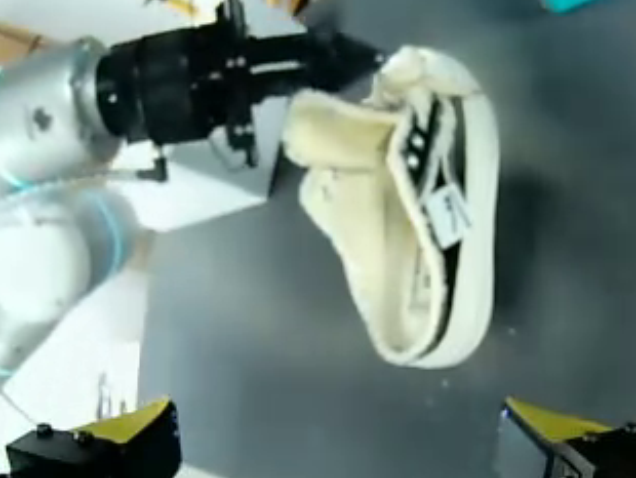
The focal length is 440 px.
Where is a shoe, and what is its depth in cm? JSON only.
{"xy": [403, 179], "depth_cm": 24.1}
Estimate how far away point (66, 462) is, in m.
0.062
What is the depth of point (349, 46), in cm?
26.4
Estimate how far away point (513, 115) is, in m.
0.306
